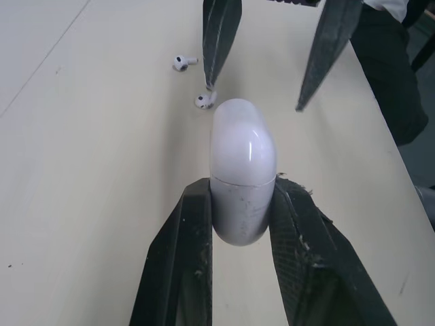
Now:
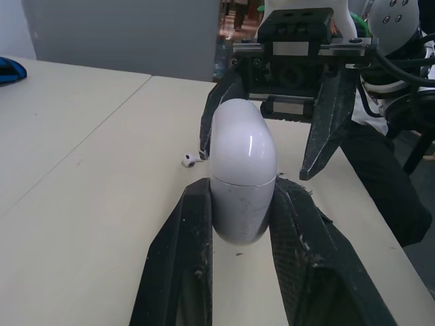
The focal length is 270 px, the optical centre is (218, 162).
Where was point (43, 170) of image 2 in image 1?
[21, 83]
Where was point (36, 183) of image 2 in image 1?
[16, 98]
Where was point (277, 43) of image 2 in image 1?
out of view
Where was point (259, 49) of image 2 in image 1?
out of view
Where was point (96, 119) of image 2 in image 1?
[71, 16]
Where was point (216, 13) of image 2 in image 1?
out of view
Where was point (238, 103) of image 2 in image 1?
on the gripper
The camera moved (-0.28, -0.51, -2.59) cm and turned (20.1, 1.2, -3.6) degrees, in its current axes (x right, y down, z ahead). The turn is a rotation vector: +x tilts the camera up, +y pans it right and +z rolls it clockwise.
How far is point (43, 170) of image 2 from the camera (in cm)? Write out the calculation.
Match in image 1: (21, 83)
Lens distortion: small
Corrected for the turn = (21, 83) rotated by (-20.1, -1.2, 3.6) degrees = (24, 167)
Parallax in x = 24 - 43 = -19 px
Pixels from centre = 24 - 218 = -194 px
Depth = (focal length * move right - pixels from centre * move ahead) / parallax = (270 * (-0.28) - (-194) * (-2.59)) / (-19) = (-75.6 - 502.46) / (-19) = -578.06 / (-19) = 30.4 cm
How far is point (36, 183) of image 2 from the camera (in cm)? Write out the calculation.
Match in image 1: (16, 98)
Lens distortion: small
Corrected for the turn = (16, 98) rotated by (-20.1, -1.2, 3.6) degrees = (14, 181)
Parallax in x = 14 - 36 = -22 px
Pixels from centre = 14 - 218 = -204 px
Depth = (focal length * move right - pixels from centre * move ahead) / parallax = (270 * (-0.28) - (-204) * (-2.59)) / (-22) = (-75.6 - 528.36) / (-22) = -603.96 / (-22) = 27.5 cm
